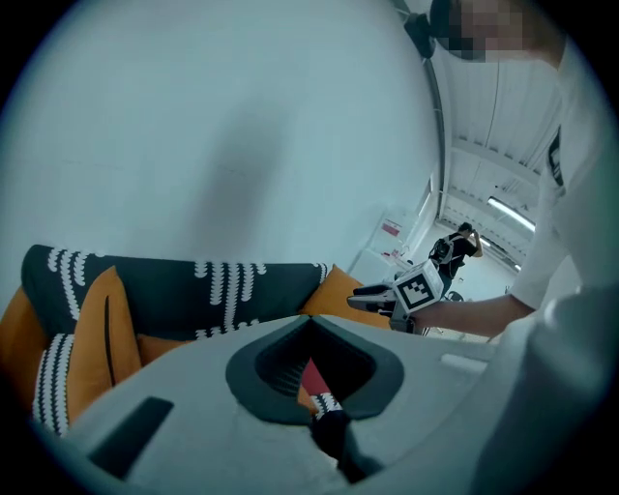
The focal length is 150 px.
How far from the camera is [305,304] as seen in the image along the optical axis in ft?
3.041

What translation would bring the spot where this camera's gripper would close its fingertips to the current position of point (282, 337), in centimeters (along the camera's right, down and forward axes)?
(-2.4, 0.2, -3.3)

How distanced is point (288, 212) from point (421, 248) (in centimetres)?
576.3

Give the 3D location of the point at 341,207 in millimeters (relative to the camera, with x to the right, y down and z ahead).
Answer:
(199, -231, 876)

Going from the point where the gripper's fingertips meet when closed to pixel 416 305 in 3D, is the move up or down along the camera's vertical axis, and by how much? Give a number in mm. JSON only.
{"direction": "down", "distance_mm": 53}

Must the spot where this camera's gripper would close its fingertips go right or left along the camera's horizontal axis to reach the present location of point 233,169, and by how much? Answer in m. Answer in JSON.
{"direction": "left", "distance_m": 0.266}

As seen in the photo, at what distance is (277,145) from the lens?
1.569ft

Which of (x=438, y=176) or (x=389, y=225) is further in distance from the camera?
(x=438, y=176)

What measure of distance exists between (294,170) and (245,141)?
22.8 cm

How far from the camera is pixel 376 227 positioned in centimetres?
130.5

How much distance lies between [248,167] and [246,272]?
1.397ft

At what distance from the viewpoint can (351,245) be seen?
117.4cm

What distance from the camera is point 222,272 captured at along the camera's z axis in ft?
1.762

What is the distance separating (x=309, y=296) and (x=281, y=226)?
518 millimetres

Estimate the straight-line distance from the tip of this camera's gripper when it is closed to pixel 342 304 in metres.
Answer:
0.724

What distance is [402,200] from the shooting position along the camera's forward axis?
1.464 meters

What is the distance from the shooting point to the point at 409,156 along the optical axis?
1.134 m

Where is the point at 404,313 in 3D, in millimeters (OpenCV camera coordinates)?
(179, 130, 232)

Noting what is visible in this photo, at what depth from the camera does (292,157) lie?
0.538m

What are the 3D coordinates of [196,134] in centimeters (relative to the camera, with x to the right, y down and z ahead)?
(-33.5, -32.7, 30.7)

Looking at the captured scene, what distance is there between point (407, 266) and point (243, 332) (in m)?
2.351

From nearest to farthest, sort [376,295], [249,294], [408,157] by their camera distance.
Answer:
[376,295], [249,294], [408,157]

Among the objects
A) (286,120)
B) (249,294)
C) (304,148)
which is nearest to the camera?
(286,120)

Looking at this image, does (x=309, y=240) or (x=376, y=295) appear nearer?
(x=376, y=295)

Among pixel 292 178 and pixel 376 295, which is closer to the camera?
pixel 376 295

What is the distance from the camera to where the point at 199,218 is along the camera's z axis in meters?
0.436

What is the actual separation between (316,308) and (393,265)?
2.648ft
